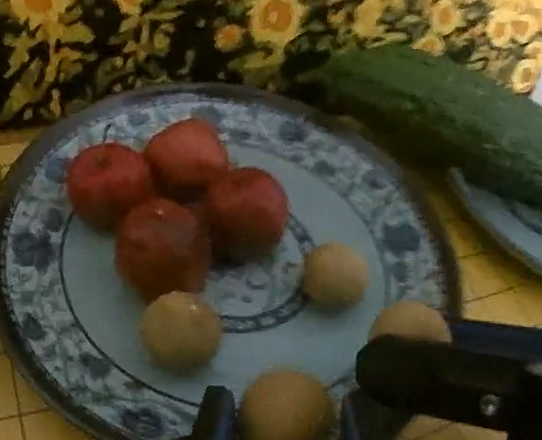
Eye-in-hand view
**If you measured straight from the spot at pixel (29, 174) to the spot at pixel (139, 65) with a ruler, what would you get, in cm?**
8.0

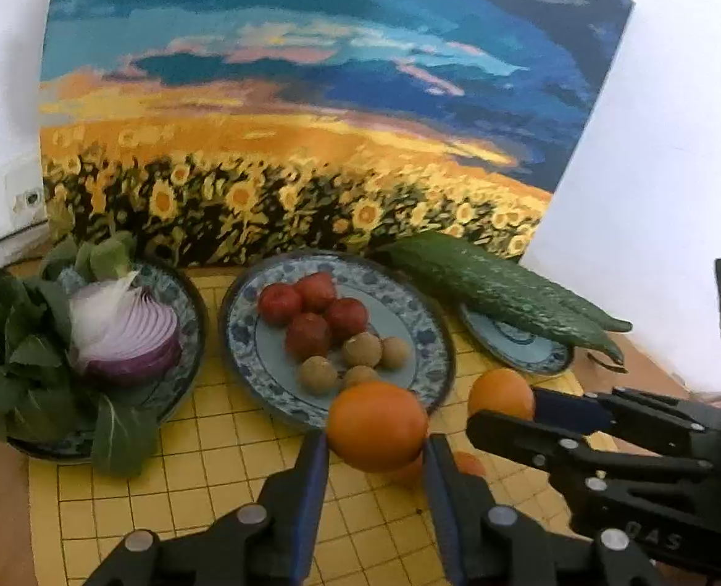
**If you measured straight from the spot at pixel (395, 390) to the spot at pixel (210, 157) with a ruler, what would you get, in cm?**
22.7

